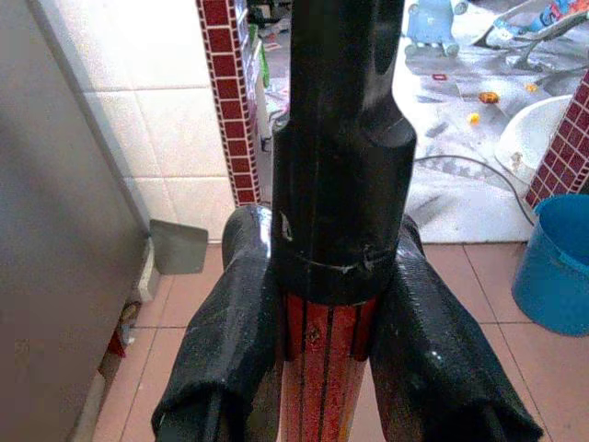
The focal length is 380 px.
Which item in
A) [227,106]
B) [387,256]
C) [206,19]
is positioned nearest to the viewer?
[387,256]

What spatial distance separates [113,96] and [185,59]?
0.190 metres

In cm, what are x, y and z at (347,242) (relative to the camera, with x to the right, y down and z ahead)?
(0.8, 0.4, 6.0)

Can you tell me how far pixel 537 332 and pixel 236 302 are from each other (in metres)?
0.982

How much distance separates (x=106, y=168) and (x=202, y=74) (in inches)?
12.01

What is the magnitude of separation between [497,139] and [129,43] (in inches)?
49.16

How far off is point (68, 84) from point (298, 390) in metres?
0.839

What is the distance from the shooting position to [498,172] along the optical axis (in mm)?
1232

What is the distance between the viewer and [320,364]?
3.13 inches

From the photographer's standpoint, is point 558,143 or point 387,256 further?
point 558,143

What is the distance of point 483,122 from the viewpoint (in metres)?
1.466

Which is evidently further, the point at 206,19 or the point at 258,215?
the point at 206,19

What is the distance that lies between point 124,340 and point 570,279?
37.21 inches

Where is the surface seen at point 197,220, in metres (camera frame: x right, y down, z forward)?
(-0.270, 0.001, 1.017)

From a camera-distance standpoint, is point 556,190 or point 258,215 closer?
point 258,215

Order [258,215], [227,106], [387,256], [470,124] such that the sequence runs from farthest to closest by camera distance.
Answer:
[470,124], [227,106], [258,215], [387,256]

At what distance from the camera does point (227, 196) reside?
95.7 centimetres

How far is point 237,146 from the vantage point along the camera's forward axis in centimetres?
86.1

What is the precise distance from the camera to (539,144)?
118.6 centimetres

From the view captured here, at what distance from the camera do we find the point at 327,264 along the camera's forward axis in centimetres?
6.3

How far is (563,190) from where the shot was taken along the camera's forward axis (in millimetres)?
961

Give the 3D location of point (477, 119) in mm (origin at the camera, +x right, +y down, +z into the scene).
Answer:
(721, -404, 1492)

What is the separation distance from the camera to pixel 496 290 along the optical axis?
3.026ft
